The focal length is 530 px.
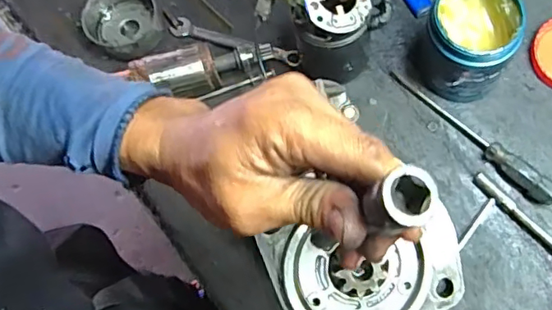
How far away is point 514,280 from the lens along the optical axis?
0.499 m

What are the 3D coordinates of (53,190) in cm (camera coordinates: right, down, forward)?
(-55.5, 9.3, 145.9)

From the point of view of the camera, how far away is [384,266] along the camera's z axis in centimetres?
31.3

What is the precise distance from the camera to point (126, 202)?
147.8 centimetres

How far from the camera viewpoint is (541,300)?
0.489 meters

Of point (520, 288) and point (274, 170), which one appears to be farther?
point (520, 288)

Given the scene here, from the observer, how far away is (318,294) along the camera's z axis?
321 mm

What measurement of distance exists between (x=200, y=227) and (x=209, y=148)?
0.318 meters

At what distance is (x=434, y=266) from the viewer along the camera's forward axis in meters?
0.325

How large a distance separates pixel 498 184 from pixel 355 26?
220 mm

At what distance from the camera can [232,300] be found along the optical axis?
1.755 ft

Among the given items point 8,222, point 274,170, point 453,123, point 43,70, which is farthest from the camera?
point 453,123

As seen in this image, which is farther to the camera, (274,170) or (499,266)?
(499,266)

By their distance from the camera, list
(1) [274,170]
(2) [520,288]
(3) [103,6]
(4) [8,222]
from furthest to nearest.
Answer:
(3) [103,6]
(2) [520,288]
(4) [8,222]
(1) [274,170]

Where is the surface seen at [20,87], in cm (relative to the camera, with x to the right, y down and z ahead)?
(-13.6, -3.6, 31.4)

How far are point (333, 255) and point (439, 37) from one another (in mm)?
264

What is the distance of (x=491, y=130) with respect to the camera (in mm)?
542

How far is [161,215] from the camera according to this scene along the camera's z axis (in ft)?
1.887

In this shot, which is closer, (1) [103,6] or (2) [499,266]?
(2) [499,266]

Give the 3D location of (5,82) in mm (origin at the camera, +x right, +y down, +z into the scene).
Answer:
(-144, -39, 316)

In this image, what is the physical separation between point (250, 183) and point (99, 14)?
1.537ft

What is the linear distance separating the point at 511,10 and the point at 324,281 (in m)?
0.339

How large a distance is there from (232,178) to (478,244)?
1.168 feet
